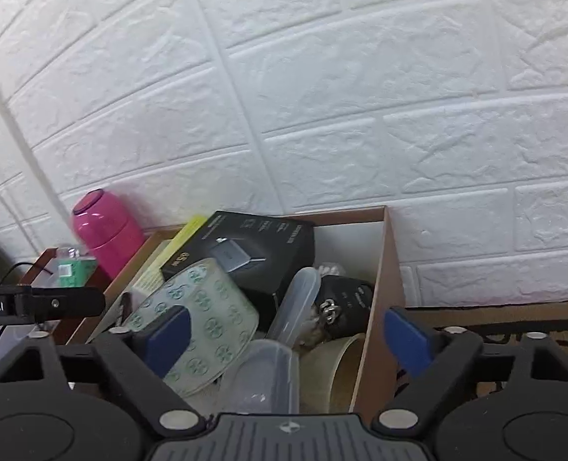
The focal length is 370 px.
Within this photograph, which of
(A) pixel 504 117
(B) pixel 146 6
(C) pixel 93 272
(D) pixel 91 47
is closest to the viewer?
(A) pixel 504 117

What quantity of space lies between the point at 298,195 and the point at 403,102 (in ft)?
0.404

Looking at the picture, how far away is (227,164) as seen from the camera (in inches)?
12.90

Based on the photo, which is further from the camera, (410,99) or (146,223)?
(146,223)

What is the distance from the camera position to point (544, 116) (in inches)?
8.36

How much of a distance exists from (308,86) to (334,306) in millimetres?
157

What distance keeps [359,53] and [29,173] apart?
44.4cm

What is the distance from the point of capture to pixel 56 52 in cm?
29.9

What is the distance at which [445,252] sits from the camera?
315 millimetres

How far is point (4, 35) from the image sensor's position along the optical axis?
0.299 metres

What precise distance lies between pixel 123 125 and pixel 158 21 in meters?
0.116

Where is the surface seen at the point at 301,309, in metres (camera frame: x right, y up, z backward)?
(0.011, -0.051, -0.236)

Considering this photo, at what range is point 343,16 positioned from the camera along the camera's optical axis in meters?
0.219

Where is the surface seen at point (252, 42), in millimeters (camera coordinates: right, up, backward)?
(-24, 138, -250)

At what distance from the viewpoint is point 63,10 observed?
0.871 feet

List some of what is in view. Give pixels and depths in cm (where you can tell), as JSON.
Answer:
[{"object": "clear plastic container", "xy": [265, 373]}, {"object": "tape roll", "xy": [205, 323], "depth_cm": 20.0}]

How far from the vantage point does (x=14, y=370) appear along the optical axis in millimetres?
66

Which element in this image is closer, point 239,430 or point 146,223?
point 239,430
